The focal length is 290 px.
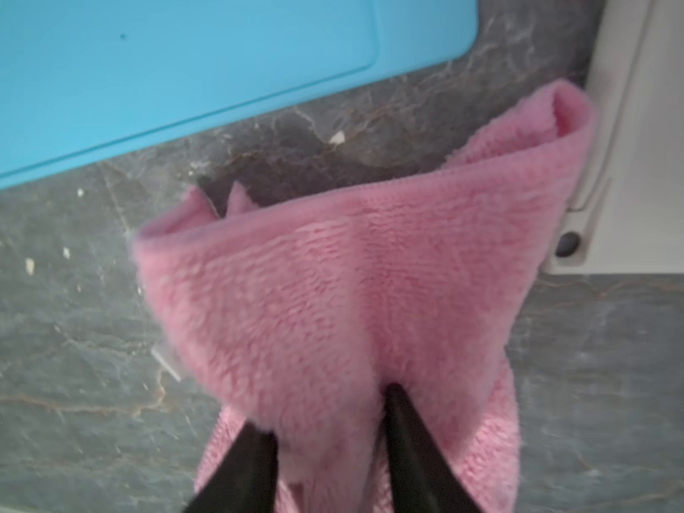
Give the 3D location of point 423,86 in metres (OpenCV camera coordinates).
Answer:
(0.023, -0.045, 0.082)

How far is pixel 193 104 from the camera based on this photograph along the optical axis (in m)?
0.09

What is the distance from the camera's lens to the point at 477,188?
2.89 inches

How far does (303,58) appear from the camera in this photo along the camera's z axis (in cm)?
8.1

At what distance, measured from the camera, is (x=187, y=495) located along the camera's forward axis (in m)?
0.15

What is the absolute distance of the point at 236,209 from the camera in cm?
9.0

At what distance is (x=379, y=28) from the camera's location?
7.7 centimetres

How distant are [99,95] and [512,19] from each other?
12.2 cm

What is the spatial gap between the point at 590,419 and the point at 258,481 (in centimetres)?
12.9

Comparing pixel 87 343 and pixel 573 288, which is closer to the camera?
pixel 573 288

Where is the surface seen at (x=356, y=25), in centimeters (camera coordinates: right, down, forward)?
(0.4, -5.8, 7.7)

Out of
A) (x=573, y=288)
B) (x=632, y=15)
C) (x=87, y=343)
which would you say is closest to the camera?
(x=632, y=15)

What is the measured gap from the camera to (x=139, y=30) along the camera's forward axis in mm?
80

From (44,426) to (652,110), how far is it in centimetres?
27.1

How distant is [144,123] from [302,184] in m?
0.05

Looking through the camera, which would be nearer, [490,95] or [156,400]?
[490,95]

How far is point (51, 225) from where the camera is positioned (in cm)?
10.4

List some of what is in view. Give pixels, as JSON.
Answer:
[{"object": "crumpled pink cloth", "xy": [350, 289]}]
